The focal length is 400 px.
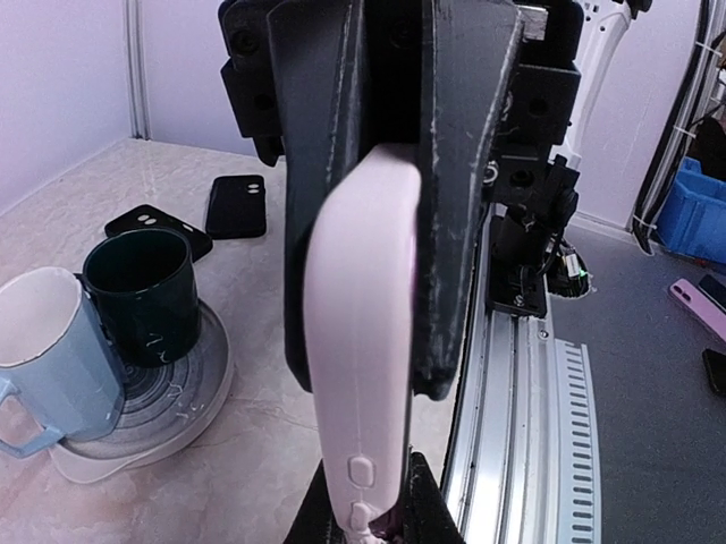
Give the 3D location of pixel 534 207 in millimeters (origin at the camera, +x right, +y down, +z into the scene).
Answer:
(185, -70, 405)

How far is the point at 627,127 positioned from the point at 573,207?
29.0cm

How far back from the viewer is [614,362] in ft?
1.182

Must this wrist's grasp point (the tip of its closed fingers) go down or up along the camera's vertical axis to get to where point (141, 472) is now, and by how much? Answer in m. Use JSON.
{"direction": "down", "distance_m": 0.093}

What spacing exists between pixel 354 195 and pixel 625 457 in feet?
1.182

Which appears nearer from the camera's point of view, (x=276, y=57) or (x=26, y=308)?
(x=276, y=57)

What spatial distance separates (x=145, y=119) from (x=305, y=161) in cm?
89.4

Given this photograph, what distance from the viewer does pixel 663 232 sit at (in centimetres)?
55.9

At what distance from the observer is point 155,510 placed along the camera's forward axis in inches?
8.37

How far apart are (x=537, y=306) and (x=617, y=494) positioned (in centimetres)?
21.8

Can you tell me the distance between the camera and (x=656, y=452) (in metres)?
0.273

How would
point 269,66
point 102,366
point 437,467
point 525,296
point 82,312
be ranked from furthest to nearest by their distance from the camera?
1. point 525,296
2. point 437,467
3. point 102,366
4. point 82,312
5. point 269,66

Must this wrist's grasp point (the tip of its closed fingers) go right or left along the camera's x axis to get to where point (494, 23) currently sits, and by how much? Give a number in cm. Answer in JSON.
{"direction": "right", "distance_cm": 2.4}

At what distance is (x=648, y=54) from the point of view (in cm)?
44.0

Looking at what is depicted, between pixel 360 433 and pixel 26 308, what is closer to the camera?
pixel 360 433

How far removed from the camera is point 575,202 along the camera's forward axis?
38.3 cm

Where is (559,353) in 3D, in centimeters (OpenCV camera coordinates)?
(19.7, 8.1, 36.7)

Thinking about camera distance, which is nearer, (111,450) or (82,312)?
(82,312)

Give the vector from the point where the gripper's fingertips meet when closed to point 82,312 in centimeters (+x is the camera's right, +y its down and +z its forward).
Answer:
(-16.4, -2.8, 9.6)

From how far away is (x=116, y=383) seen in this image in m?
0.235

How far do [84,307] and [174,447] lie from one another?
0.115 metres

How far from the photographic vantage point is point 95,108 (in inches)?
24.50

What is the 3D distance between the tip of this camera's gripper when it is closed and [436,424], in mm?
223

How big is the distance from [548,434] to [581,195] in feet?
1.524

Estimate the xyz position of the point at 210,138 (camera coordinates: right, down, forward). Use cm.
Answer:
(-31.5, -27.4, 74.9)

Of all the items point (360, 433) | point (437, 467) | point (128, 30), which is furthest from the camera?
point (128, 30)

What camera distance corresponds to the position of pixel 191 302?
0.294m
